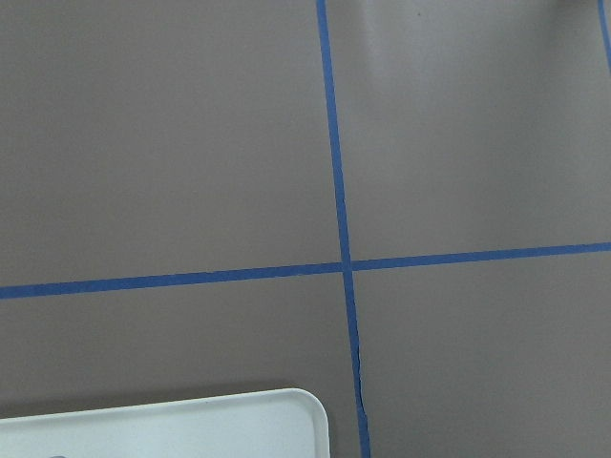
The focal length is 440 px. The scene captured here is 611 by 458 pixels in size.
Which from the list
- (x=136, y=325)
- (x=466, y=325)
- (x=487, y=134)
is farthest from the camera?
(x=487, y=134)

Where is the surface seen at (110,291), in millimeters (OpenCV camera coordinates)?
(-170, 52, 386)

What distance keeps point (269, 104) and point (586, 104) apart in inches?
15.94

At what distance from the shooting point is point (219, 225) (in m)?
0.42

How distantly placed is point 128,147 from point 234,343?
0.20 m

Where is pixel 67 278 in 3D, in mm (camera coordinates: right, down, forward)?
(-204, 40, 379)

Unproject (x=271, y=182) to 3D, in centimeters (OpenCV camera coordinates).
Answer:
(-3.4, -4.8, 43.7)

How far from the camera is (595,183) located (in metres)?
0.54

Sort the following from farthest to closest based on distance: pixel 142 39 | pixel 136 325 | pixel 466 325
pixel 466 325, pixel 142 39, pixel 136 325

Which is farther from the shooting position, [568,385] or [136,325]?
[568,385]

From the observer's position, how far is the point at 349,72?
477 mm

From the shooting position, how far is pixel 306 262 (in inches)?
17.09

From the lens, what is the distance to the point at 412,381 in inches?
17.46

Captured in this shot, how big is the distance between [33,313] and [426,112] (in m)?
0.43

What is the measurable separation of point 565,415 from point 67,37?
0.64 metres

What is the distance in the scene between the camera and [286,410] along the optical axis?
40.7cm

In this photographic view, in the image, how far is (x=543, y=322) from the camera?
0.49m

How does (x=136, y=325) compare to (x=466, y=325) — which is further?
(x=466, y=325)

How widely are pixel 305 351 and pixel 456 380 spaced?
163 mm

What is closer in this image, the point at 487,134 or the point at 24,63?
the point at 24,63

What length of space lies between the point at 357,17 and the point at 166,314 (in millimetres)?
371

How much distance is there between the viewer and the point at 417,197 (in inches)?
18.70

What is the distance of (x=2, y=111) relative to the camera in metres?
0.39
